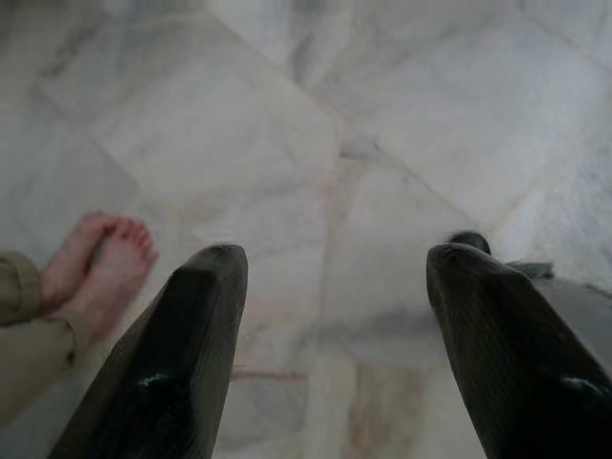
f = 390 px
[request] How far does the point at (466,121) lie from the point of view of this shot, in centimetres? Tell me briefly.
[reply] Looks like 64 cm.
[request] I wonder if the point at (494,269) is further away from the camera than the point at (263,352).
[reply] no
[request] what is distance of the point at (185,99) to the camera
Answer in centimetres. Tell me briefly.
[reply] Approximately 74 cm.
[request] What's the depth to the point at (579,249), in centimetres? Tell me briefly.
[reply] Somewhere near 61 cm.
